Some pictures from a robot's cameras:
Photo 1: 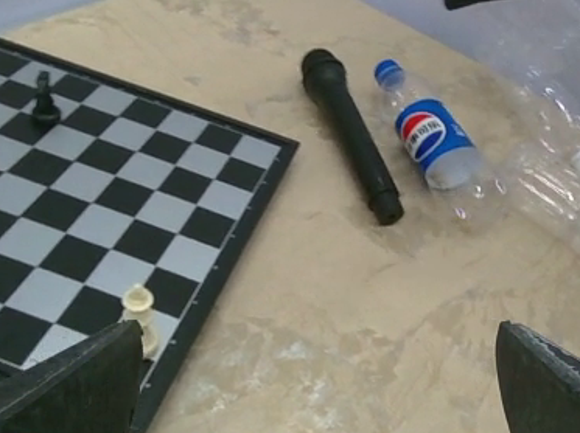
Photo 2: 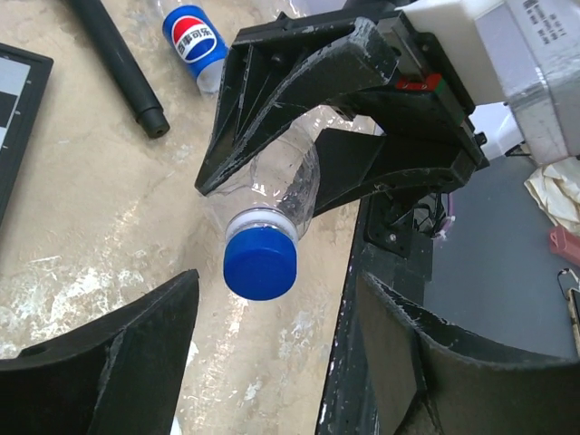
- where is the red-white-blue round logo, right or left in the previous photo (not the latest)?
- Right.
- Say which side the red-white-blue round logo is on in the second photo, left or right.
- Left.
